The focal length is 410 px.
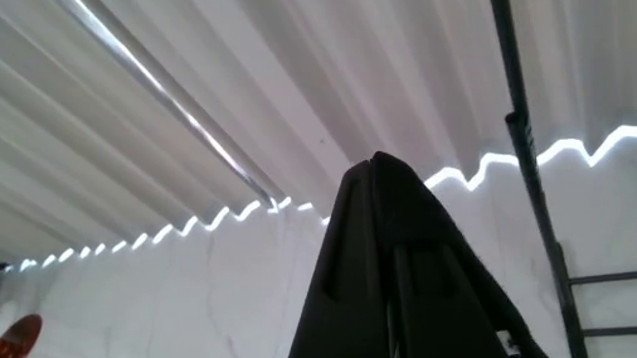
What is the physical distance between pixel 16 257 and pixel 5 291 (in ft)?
0.711

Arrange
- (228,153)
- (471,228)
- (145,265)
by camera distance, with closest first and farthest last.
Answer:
(471,228) < (228,153) < (145,265)

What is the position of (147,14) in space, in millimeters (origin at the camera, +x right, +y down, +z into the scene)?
(-479, -463, 1175)

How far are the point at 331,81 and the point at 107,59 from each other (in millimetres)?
729

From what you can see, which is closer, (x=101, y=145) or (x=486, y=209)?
(x=486, y=209)

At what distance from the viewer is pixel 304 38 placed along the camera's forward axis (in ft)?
3.797

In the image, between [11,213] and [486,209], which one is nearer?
[486,209]

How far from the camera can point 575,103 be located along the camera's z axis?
3.769ft

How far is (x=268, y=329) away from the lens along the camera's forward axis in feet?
4.991

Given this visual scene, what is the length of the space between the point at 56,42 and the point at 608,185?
69.24 inches

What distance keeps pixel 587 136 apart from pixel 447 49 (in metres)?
0.524

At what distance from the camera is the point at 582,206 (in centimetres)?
118.7

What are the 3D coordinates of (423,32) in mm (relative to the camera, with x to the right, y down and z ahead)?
(278, -386, 1066)

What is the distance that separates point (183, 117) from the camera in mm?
1504

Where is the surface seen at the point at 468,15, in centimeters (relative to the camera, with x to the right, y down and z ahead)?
(38.4, -41.5, 102.3)

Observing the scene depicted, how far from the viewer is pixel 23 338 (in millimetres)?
2282

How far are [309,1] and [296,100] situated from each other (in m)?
0.314

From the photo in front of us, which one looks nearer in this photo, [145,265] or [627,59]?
[627,59]

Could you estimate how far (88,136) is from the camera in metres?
1.651

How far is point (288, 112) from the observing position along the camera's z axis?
52.79 inches

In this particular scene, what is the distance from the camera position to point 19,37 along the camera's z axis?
1.320 m

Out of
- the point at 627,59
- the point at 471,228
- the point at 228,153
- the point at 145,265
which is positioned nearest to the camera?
the point at 627,59

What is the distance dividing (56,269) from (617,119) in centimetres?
287.2
